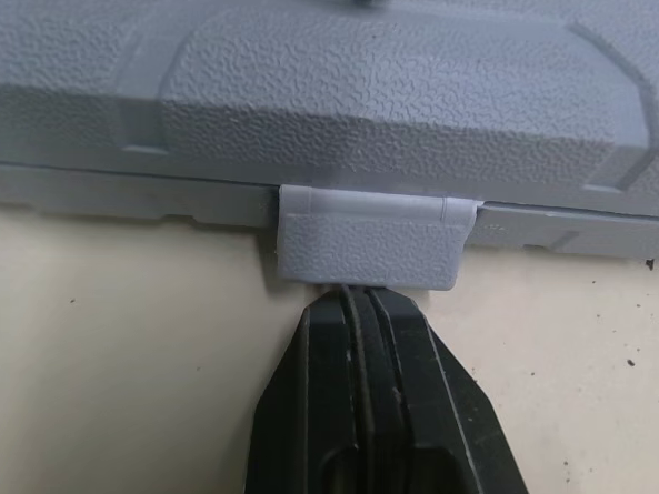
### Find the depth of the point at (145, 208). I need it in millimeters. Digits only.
86

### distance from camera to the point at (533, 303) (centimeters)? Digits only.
10.5

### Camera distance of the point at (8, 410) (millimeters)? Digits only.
82

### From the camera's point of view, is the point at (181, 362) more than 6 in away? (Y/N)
N

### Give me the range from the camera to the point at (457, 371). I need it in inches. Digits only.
2.6

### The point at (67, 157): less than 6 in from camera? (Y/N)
Y

